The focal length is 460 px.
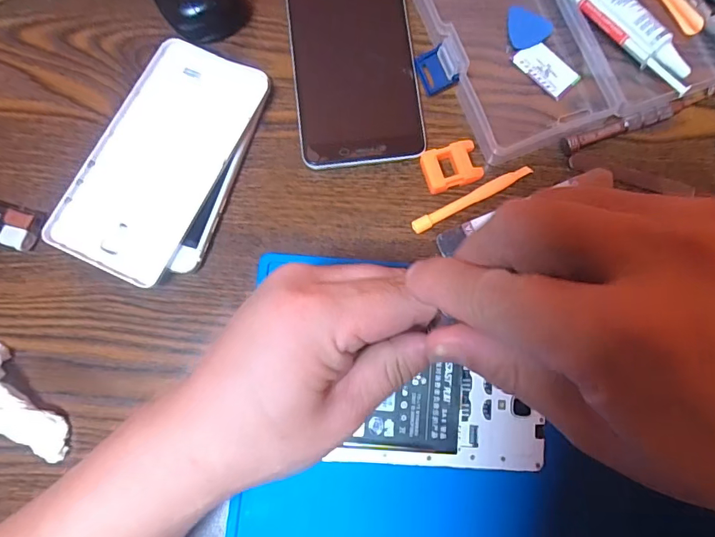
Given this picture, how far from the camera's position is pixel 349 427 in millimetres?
195

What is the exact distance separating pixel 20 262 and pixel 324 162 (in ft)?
0.619

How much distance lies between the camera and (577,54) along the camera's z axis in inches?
11.60

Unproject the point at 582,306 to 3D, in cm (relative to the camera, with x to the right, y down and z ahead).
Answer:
(6.0, 1.0, 11.8)

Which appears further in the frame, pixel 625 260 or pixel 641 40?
pixel 641 40

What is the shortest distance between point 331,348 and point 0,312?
0.225m

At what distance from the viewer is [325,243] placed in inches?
11.20

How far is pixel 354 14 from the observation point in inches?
11.70

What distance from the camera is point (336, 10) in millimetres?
299

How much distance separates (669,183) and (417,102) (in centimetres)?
16.7

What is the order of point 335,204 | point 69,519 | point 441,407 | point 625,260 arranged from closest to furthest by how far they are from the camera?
point 625,260
point 69,519
point 441,407
point 335,204

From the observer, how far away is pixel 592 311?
0.377 feet

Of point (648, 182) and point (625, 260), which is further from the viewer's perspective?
point (648, 182)

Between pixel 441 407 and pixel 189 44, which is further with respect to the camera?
pixel 189 44

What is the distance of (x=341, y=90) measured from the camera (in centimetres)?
29.3

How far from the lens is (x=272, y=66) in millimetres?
306

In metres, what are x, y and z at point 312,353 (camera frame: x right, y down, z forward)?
(-0.016, 0.031, 0.174)

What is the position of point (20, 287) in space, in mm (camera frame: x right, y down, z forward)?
(-195, 11, 290)

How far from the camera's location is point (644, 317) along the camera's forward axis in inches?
4.17

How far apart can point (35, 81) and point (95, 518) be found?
0.266 m

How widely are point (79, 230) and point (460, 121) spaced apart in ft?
0.779

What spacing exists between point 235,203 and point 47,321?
12.6 centimetres

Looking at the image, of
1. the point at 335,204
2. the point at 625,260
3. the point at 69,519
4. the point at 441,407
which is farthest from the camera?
the point at 335,204
